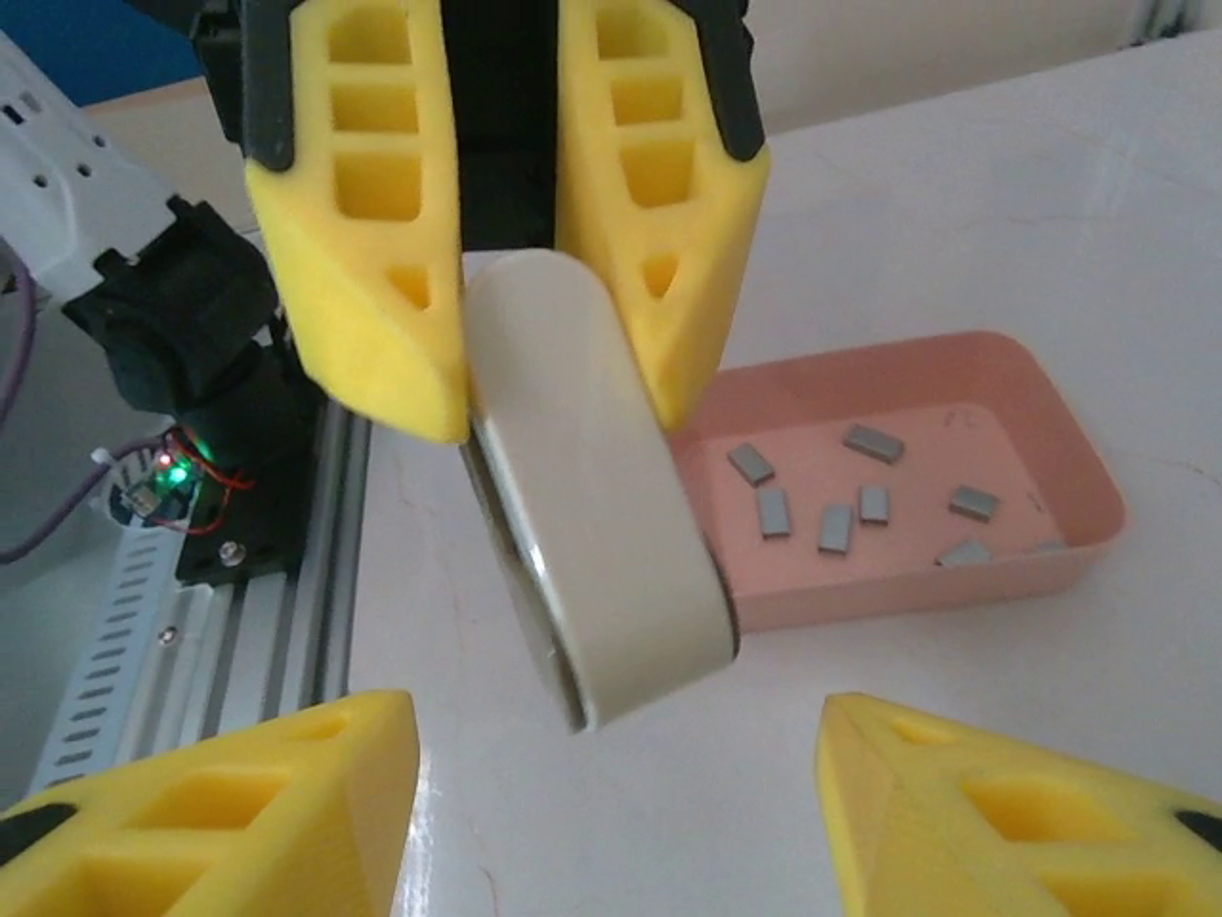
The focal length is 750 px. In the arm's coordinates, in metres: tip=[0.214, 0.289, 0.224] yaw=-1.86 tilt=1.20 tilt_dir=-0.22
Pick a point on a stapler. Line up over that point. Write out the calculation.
Stapler: pixel (602, 526)
Where the gripper would land: (618, 726)
Gap right in the picture ≈ 0.001 m
Gap up in the picture ≈ 0.019 m
Picture right, in the arm's axes = (cos(yaw), sin(yaw)) = (cos(-1.86), sin(-1.86)) = (-0.285, -0.958)
Picture up, in the arm's axes = (-sin(yaw), cos(yaw)) = (0.958, -0.285)
Move = gap right × picture right + gap up × picture up = 0.001 × (-0.285, -0.958) + 0.019 × (0.958, -0.285) = (0.018, -0.006) m
Target = tip + move = (0.214, 0.289) + (0.018, -0.006) = (0.232, 0.283) m
Distance to move = √(0.018² + (-0.006)²) = 0.019 m
Lined up already (within 0.02 m)? 0.019 < 0.02, so yes
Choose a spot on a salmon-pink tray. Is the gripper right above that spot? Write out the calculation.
Salmon-pink tray: pixel (1070, 461)
Where the gripper would land: (618, 726)
Gap right in the picture ≈ 0.172 m
Gap up in the picture ≈ 0.180 m
Picture right, in the arm's axes = (cos(yaw), sin(yaw)) = (cos(-1.86), sin(-1.86)) = (-0.285, -0.958)
Picture up, in the arm's axes = (-sin(yaw), cos(yaw)) = (0.958, -0.285)
Move = gap right × picture right + gap up × picture up = 0.172 × (-0.285, -0.958) + 0.180 × (0.958, -0.285) = (0.123, -0.216) m
Target = tip + move = (0.214, 0.289) + (0.123, -0.216) = (0.337, 0.073) m
Distance to move = √(0.123² + (-0.216)²) = 0.249 m
Lined up (within 0.02 m)? 0.249 ≥ 0.02, so no
